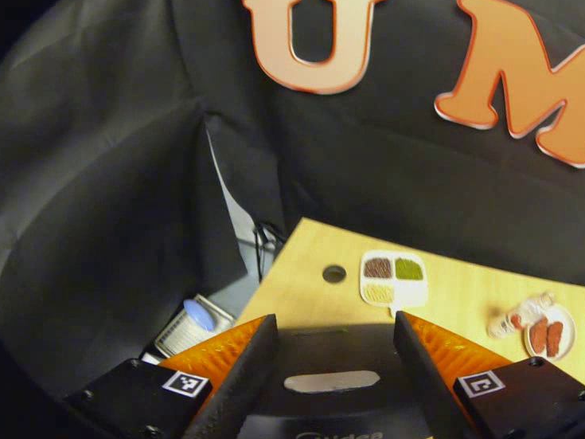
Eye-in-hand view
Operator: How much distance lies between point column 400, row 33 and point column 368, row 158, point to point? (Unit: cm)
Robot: 32.3 centimeters.
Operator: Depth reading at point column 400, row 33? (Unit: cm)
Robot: 29.9 centimeters.
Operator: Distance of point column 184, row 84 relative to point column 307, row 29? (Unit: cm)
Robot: 41.8 centimeters.
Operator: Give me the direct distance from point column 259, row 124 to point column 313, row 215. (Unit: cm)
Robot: 36.7 centimeters.
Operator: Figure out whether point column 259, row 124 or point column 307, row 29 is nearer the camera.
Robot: Point column 307, row 29.
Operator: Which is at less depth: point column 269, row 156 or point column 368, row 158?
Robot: Point column 368, row 158.
